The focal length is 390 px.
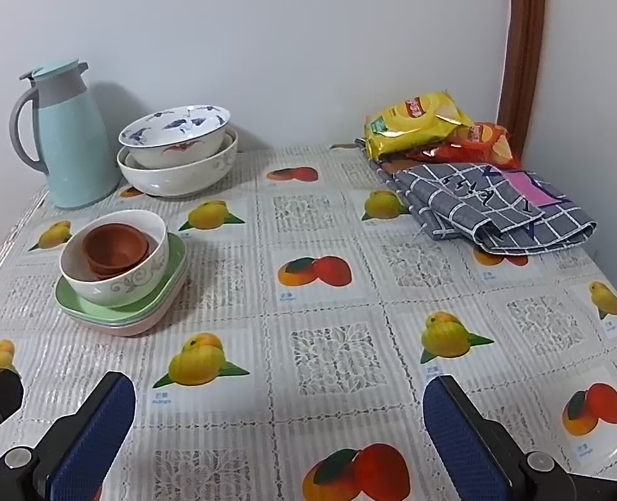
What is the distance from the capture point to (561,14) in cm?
53.0

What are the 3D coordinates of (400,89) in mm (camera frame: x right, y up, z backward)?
(181, 312, -703)

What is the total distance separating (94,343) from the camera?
13.94 inches

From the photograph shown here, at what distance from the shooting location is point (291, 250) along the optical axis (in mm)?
472

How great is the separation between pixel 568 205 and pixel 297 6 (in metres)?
0.54

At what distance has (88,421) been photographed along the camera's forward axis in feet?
0.27

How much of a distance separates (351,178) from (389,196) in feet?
0.28

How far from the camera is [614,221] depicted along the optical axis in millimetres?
518

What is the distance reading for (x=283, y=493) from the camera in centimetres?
25.0

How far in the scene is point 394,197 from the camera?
0.56m

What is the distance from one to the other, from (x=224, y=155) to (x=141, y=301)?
0.26 metres

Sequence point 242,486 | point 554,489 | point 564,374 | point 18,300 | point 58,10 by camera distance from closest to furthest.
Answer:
1. point 554,489
2. point 242,486
3. point 564,374
4. point 18,300
5. point 58,10

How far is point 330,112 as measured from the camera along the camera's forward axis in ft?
2.32

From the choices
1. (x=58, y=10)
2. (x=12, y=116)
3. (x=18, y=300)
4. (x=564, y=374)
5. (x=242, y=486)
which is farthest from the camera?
(x=58, y=10)

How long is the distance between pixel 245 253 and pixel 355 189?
0.21 m

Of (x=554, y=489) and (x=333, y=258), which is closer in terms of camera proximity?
(x=554, y=489)

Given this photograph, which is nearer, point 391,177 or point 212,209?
point 212,209

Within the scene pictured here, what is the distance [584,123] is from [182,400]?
29.63 inches

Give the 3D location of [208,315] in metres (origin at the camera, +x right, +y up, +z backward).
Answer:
(-0.103, -0.067, -0.391)

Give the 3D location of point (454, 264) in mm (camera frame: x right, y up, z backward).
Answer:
(176, -15, -451)

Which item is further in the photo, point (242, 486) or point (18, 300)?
point (18, 300)

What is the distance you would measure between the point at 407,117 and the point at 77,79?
53.3 cm

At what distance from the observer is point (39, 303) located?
1.286 ft
